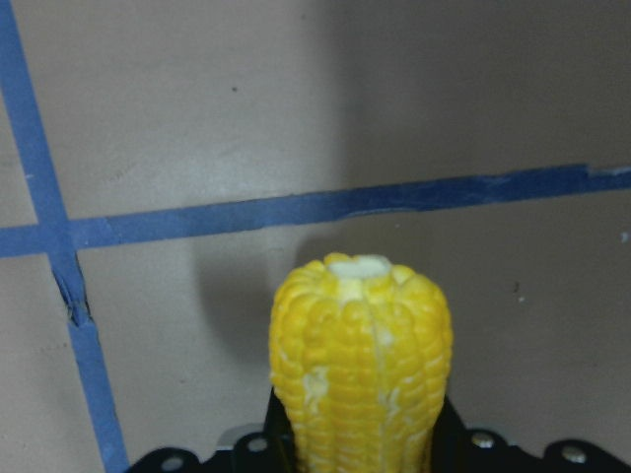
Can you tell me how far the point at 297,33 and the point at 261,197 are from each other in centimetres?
5.1

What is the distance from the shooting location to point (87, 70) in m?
0.14

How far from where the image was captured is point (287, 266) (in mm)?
154

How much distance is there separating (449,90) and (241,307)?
0.10m

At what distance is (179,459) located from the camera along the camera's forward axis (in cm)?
10.4

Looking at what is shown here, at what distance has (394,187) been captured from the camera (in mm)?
148

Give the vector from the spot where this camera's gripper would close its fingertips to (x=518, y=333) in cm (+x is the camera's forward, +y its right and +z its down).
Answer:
(0.3, 5.9, -2.3)

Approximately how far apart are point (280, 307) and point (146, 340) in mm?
65

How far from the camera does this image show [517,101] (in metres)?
0.14

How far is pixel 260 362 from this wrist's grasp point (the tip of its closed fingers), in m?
0.04

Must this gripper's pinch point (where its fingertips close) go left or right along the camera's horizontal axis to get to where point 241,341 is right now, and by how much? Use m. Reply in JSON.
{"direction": "left", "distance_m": 0.039}

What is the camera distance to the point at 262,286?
156 mm

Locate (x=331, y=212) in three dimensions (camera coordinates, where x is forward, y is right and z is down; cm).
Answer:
(15.0, 0.4, -0.9)

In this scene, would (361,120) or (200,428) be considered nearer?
(361,120)

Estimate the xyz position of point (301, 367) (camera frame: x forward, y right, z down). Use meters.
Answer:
(0.110, -0.004, 0.031)

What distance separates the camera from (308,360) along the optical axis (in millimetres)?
110

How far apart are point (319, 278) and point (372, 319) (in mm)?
21

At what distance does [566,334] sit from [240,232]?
0.398ft

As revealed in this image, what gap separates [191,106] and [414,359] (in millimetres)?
97

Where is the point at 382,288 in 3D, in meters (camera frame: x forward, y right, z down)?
(0.117, 0.016, 0.013)

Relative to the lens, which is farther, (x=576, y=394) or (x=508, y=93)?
(x=576, y=394)

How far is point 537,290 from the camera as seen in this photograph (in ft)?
0.52

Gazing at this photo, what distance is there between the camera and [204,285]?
155 millimetres

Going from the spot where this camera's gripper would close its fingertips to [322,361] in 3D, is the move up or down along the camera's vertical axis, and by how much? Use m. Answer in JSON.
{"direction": "up", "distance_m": 0.028}
